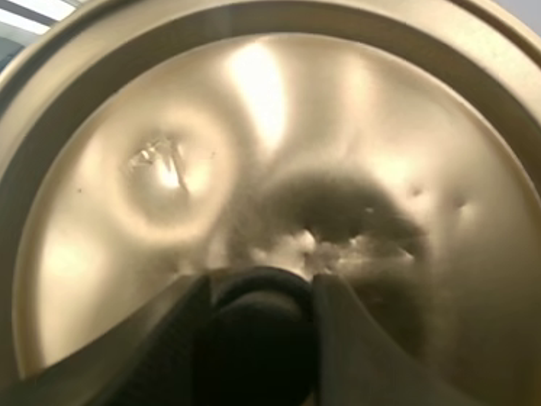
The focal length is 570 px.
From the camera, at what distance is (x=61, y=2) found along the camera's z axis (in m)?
2.821

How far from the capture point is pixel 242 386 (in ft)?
0.388

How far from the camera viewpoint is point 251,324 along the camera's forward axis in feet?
0.386

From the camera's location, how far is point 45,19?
110.42 inches
